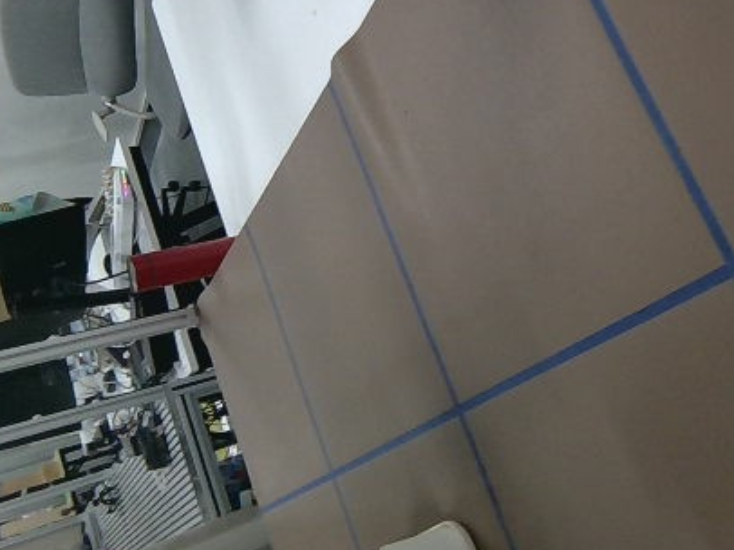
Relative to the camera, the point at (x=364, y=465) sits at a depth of 116.4cm.
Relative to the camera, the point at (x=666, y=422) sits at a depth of 61.8cm.
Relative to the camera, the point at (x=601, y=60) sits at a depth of 59.2cm.
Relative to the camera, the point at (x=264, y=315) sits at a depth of 139.9cm.
